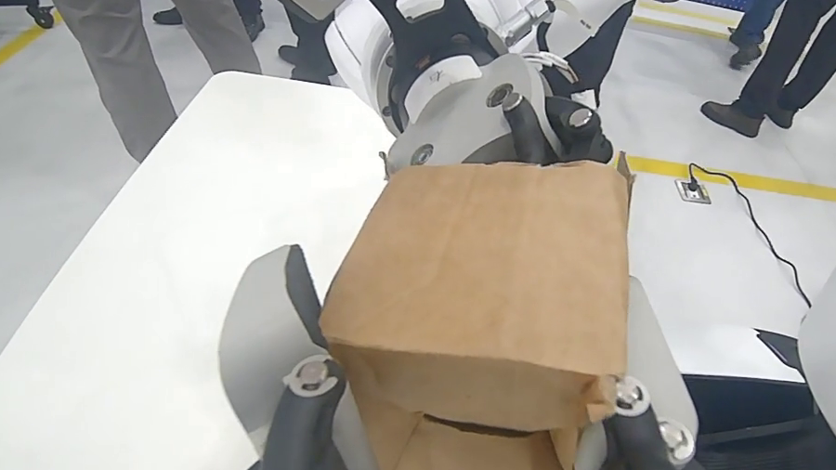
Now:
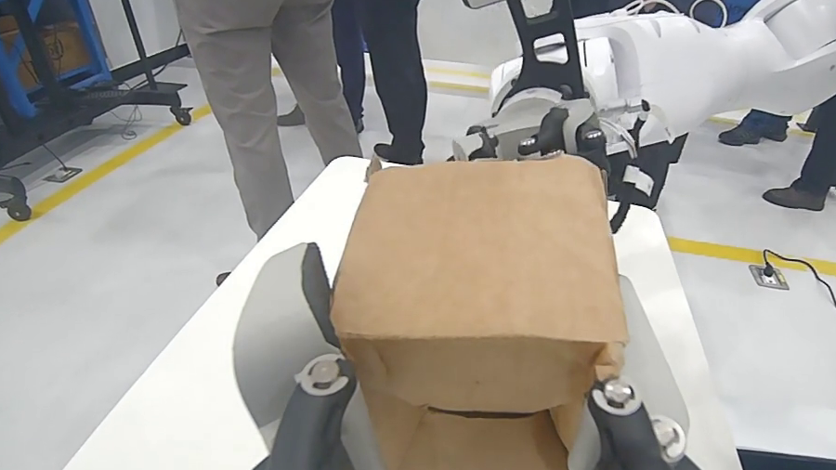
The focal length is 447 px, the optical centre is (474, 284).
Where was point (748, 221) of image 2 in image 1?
[676, 132]
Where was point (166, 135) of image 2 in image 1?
[25, 42]
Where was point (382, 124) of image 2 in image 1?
[282, 23]
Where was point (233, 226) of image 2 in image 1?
[111, 151]
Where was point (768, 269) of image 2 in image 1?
[693, 184]
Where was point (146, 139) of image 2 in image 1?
[2, 49]
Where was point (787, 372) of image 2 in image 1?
[705, 284]
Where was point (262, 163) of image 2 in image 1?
[131, 78]
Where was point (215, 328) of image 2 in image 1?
[70, 305]
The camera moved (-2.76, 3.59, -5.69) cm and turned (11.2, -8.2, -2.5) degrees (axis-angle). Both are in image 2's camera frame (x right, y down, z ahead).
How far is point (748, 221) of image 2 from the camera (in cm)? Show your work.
Same point in image 1: (676, 132)
Lens distortion: small
With the camera's turn undone = (676, 132) rotated by (-11.2, 8.2, 2.5) degrees = (752, 227)
Shift in y = 227 - 221 = 6 px, too small to triangulate
Depth by eye ≈ 198.6 cm
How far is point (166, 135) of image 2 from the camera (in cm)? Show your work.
Same point in image 1: (25, 42)
Lens distortion: too large to triangulate
Depth by eye ≈ 221.9 cm
